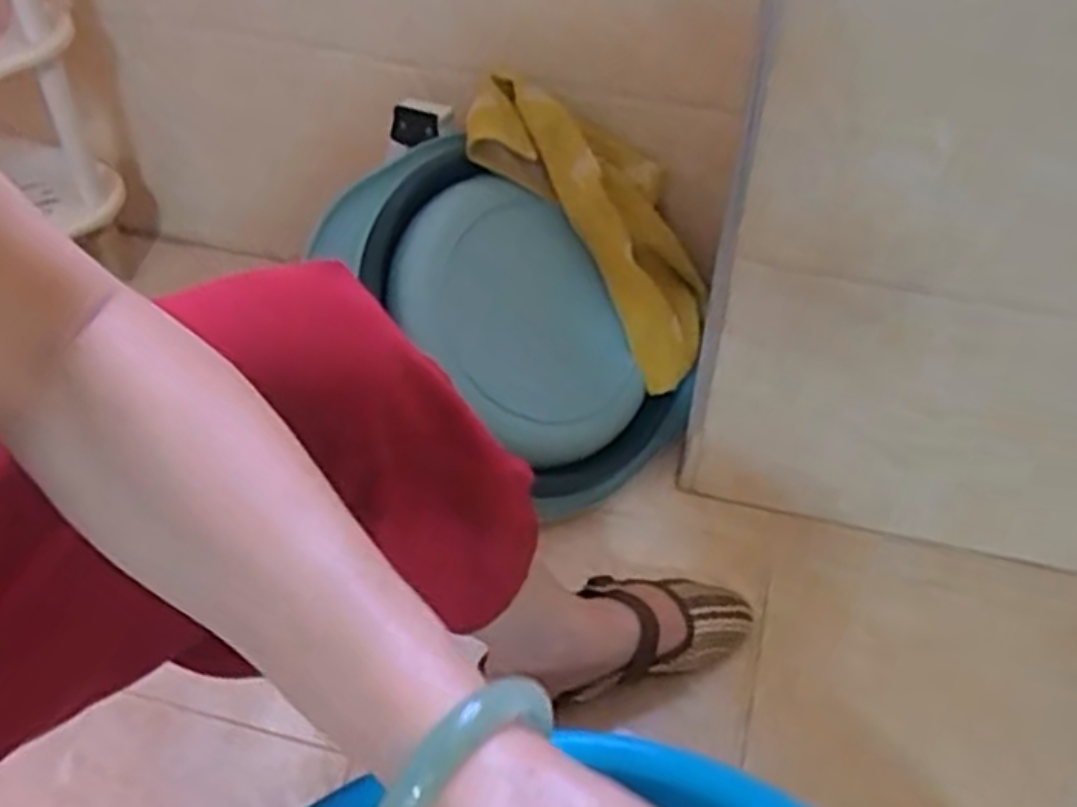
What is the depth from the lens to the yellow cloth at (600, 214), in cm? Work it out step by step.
Edge pixels: (487, 76), (698, 353)
Physical size across the view ~ 34.3 cm
Size in the image = sqrt((698 - 487)**2 + (353 - 76)**2) = 348 px
Focal length ~ 990 px
Depth = focal length * physical size / size in the image = 990 * 34.3 / 348 = 97.6 cm
